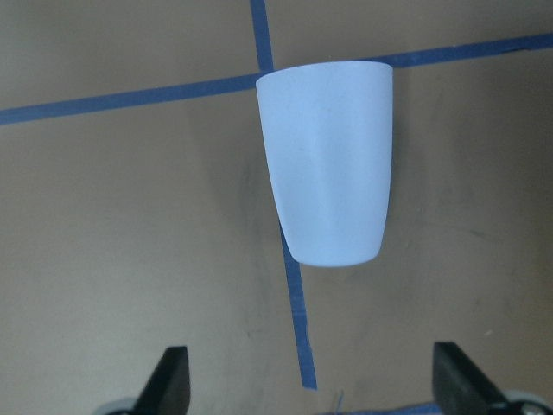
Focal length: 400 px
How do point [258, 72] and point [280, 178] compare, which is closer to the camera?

Point [280, 178], I think.

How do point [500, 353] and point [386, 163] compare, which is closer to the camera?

Point [386, 163], I think.

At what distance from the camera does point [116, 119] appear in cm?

Estimated at 27.3cm.

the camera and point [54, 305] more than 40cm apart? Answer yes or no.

No.

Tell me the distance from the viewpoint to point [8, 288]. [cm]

It's 27.6cm away.

